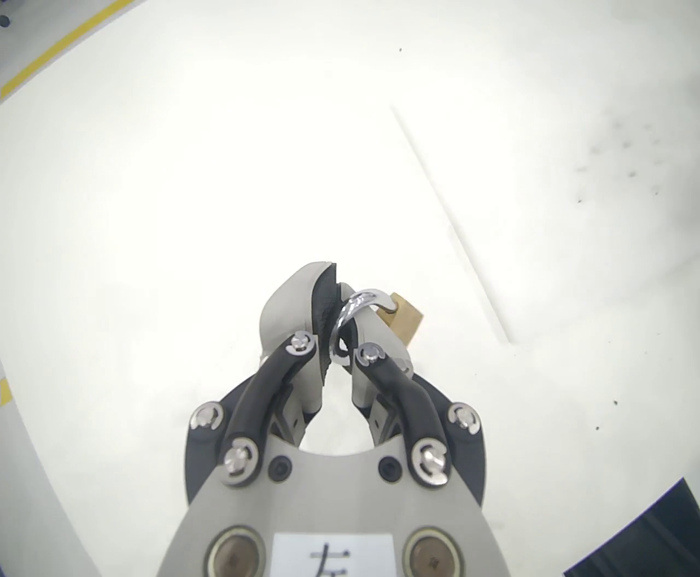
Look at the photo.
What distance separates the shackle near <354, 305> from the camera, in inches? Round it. I'd estimate 5 inches.
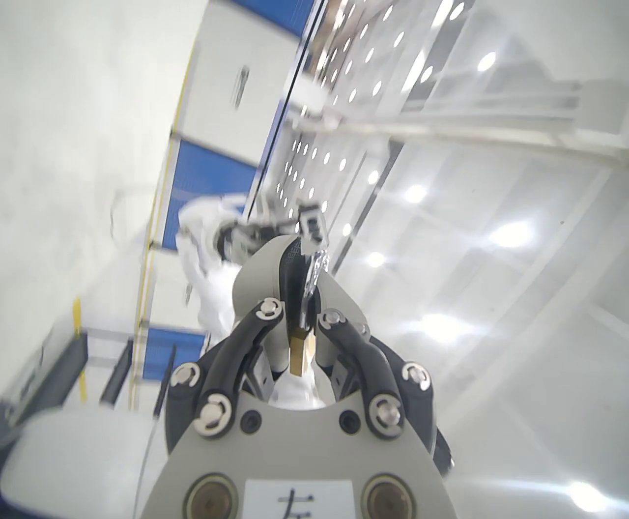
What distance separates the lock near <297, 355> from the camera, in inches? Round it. I'd estimate 4 inches.
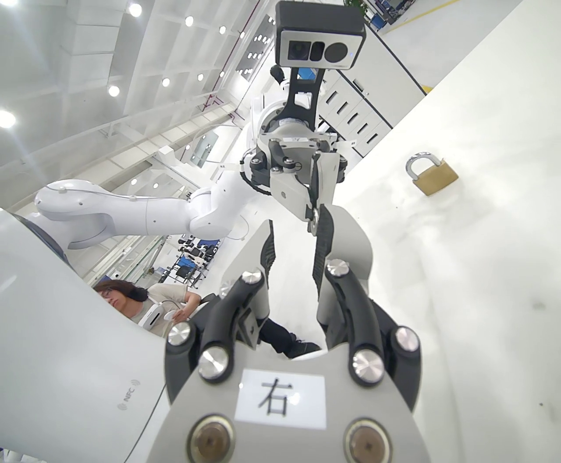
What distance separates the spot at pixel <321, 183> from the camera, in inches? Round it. I'd estimate 6 inches.
